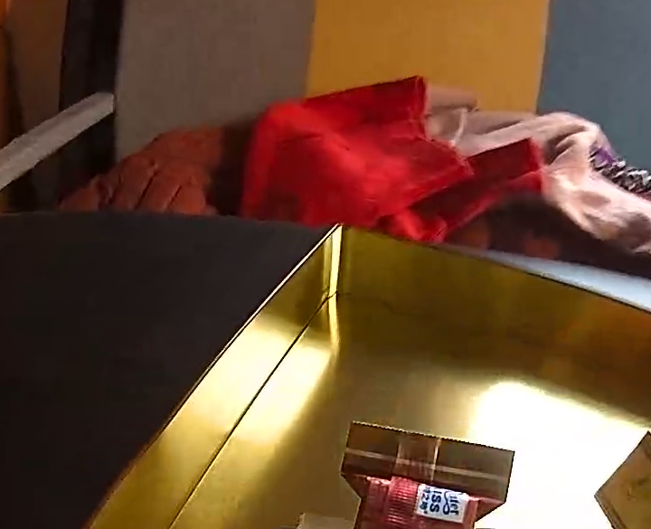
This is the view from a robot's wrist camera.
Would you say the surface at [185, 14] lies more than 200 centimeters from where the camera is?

no

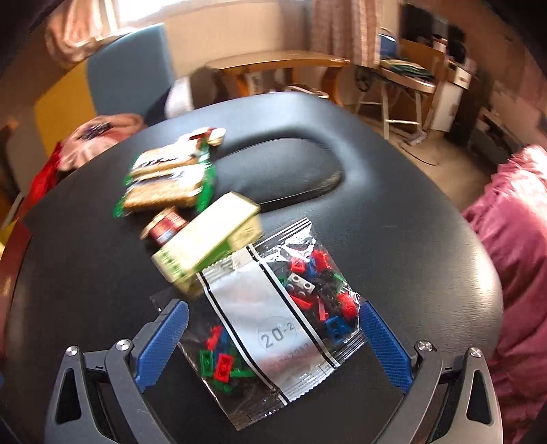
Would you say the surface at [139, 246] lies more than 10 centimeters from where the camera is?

yes

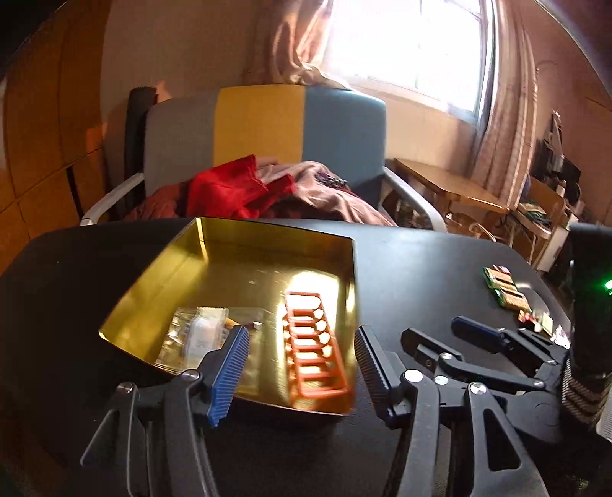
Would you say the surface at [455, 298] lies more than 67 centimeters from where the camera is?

no

